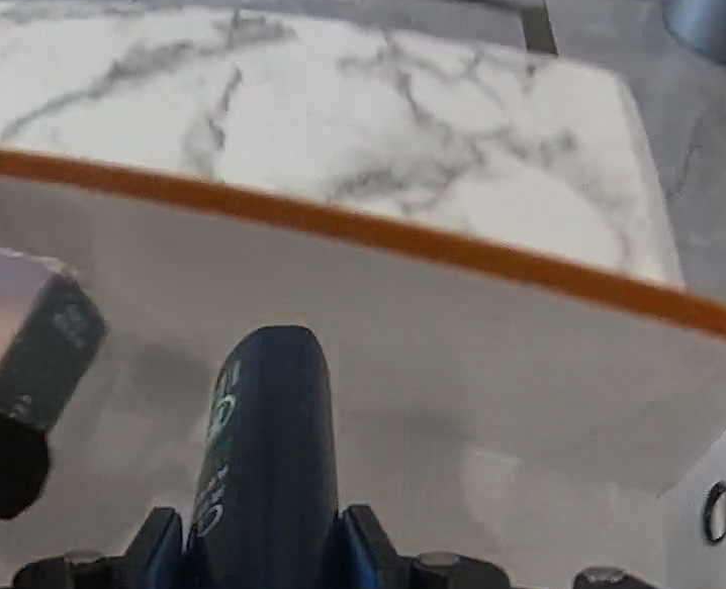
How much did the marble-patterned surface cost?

The photo can't tell me what the marble-patterned surface cost.

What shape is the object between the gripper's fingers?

It's a long, rounded shape, like a cylinder with a narrower end.

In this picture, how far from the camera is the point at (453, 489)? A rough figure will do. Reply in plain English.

The point at (453, 489) lies at roughly 30 cm from the camera.

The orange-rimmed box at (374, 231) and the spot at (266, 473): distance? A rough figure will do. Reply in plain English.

Measured point to point, the orange-rimmed box at (374, 231) and the spot at (266, 473) are 12 cm apart.

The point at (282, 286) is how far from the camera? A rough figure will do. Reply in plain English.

The point at (282, 286) sits 26 cm from the camera.

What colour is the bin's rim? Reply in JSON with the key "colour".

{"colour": "orange"}

